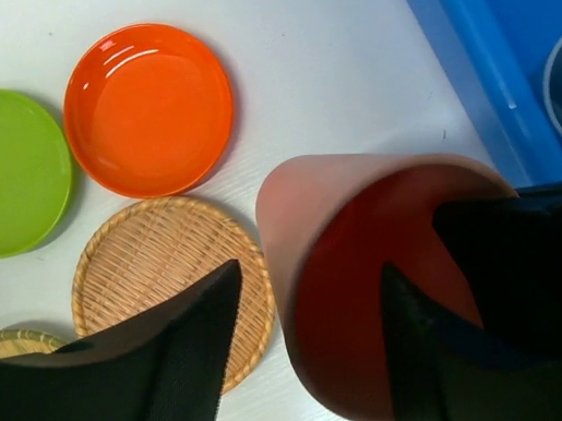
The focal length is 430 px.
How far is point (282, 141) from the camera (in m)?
0.374
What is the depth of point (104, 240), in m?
0.366
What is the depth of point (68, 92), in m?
0.370
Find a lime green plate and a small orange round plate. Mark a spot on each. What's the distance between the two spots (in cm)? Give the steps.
Lime green plate: at (23, 157), depth ~ 38.2 cm
Small orange round plate: at (148, 100), depth ~ 37.5 cm
Gap across the image ~ 12.6 cm
Depth gap = 38.2 - 37.5 = 0.7 cm
Straight-line distance = sqrt(gap across the image**2 + depth gap**2) = sqrt(12.6**2 + 0.7**2) = 12.6 cm
